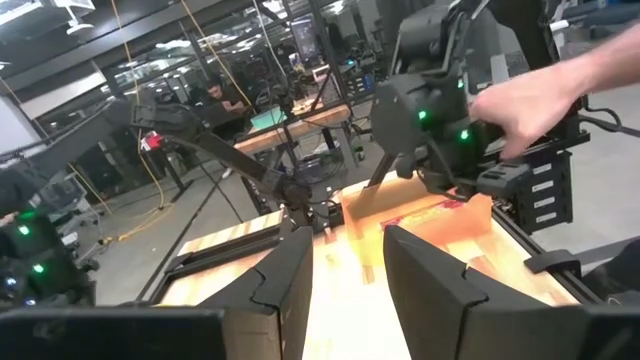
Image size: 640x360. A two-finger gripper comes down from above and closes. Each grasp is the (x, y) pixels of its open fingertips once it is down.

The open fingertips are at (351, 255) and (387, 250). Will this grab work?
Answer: Yes

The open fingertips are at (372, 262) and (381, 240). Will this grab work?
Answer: Yes

